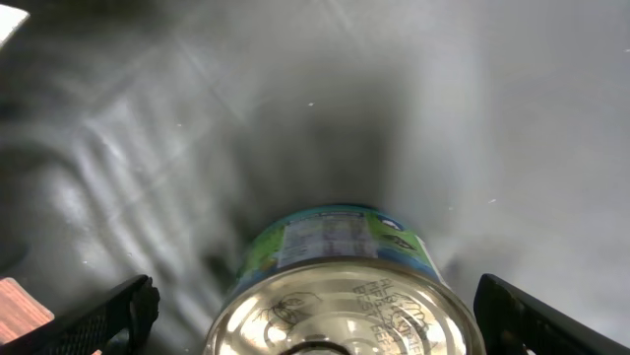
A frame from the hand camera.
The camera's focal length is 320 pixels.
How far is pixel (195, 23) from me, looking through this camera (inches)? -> 3.4 inches
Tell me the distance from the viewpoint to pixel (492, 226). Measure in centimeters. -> 10.9 centimeters
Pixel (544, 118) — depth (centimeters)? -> 9.6 centimeters
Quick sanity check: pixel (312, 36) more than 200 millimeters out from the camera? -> no
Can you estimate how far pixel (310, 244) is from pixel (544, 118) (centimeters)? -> 8.1 centimeters
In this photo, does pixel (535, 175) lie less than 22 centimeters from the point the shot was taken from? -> yes
